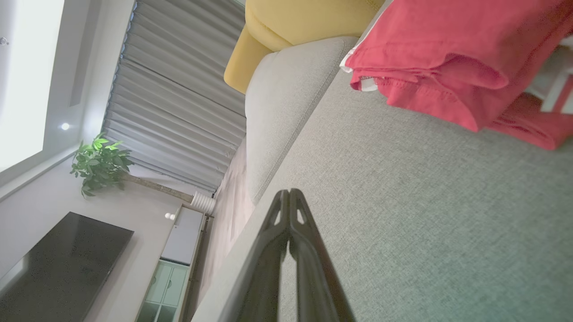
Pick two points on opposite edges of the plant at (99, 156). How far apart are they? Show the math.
Real size ~ 67.2 cm
Opposite edges: (95, 138), (106, 186)
Size in pixels = sqrt((106 - 95)**2 + (186 - 138)**2) = 49 px
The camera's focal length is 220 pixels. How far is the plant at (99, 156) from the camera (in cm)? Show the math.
Distance from the camera = focal length * real size / size in pixels = 220 * 67.2 / 49 = 301.7 cm
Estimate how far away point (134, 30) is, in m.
2.904
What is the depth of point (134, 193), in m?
3.168
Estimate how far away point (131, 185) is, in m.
3.252
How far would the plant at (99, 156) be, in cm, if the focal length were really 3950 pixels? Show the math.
Distance from the camera = focal length * real size / size in pixels = 3950 * 67.2 / 49 = 5417.1 cm
